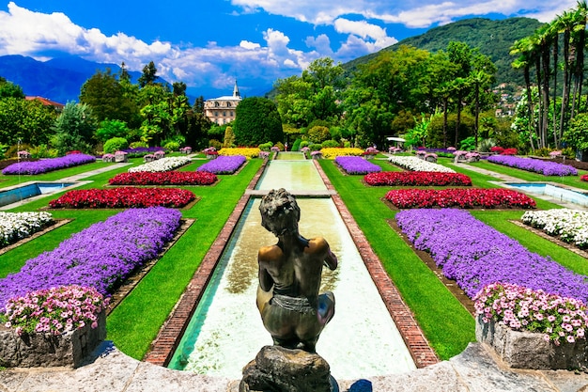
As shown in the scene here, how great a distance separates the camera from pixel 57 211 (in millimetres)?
15039

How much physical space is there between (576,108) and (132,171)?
4256 cm

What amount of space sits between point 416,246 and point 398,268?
166 cm

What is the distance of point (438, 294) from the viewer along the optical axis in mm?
7945

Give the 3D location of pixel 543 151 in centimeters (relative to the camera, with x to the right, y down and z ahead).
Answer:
(1993, -353, 3275)

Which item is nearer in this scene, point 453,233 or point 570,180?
point 453,233

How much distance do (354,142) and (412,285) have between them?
5025cm

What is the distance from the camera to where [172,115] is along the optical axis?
165ft

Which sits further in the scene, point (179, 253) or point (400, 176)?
point (400, 176)

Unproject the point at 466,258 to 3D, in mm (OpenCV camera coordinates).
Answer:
(3801, 1367, 9039)

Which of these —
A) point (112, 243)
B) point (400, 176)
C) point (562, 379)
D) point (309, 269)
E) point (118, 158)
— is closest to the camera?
point (309, 269)

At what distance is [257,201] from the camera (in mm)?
16906

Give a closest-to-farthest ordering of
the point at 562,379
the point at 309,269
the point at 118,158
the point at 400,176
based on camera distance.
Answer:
1. the point at 309,269
2. the point at 562,379
3. the point at 400,176
4. the point at 118,158

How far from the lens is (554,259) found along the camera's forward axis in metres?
9.89

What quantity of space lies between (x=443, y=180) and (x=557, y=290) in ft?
45.3

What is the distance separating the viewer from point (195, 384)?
4.67 metres

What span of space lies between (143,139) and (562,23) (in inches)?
1652

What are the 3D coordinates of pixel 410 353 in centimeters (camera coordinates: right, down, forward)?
(174, 236, 614)

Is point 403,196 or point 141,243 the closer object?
point 141,243

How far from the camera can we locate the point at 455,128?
46.1m

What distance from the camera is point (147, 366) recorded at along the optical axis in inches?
196

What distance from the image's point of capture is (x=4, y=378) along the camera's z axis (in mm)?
4633

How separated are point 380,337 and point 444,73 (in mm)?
49222
